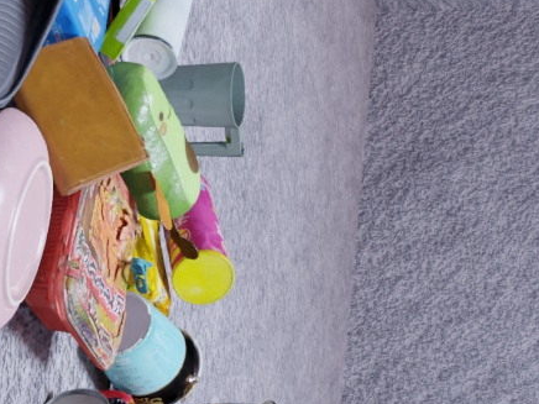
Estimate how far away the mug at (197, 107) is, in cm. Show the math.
Opposite edges: (202, 63), (202, 156)
Real size across the view ≈ 11.8 cm
Size in pixels = 156 - 63 = 93 px
Focal length ≈ 1130 px
Depth = focal length · real size / size in pixels = 1130 · 11.8 / 93 = 143.4 cm
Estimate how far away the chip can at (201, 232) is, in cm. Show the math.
Opposite edges: (204, 179), (198, 305)
Real size across the view ≈ 15.0 cm
Size in pixels = √((204 - 198)² + (305 - 179)²) = 126 px
Depth = focal length · real size / size in pixels = 1130 · 15.0 / 126 = 134.5 cm
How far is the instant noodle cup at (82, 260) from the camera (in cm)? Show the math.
Opposite edges: (118, 173), (86, 354)
Real size across the view ≈ 17.3 cm
Size in pixels = √((118 - 86)² + (354 - 173)²) = 184 px
Depth = focal length · real size / size in pixels = 1130 · 17.3 / 184 = 106.2 cm
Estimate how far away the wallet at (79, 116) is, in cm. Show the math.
Opposite edges: (43, 47), (105, 177)
Real size across the view ≈ 12.8 cm
Size in pixels = √((105 - 43)² + (177 - 47)²) = 144 px
Depth = focal length · real size / size in pixels = 1130 · 12.8 / 144 = 100.4 cm
